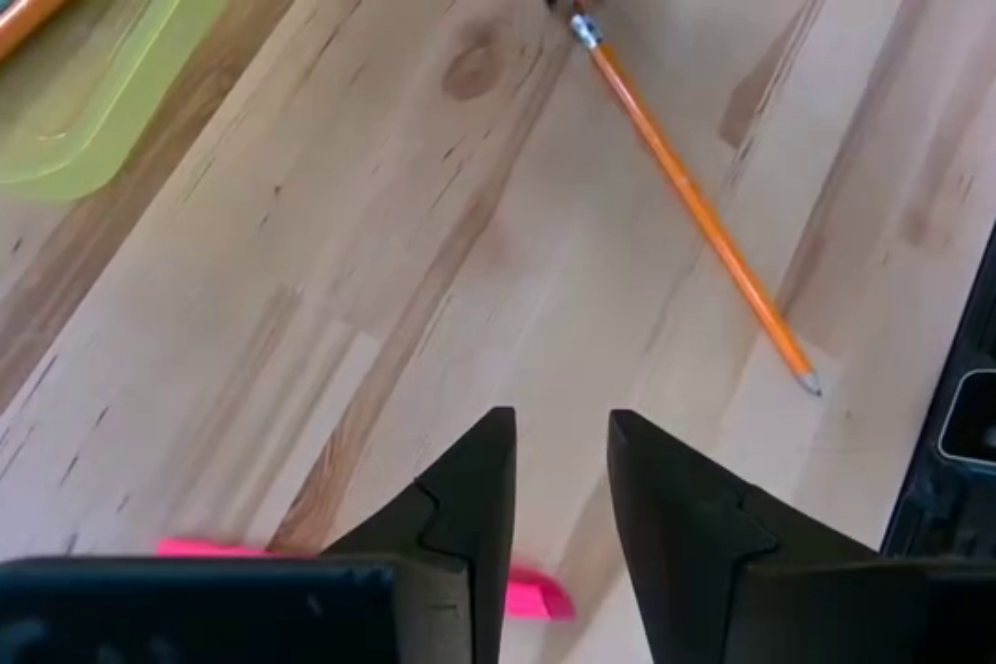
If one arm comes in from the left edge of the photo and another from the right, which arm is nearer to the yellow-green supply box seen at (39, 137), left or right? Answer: left
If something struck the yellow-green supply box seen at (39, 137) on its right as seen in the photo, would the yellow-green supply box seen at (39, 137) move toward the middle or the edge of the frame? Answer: the edge
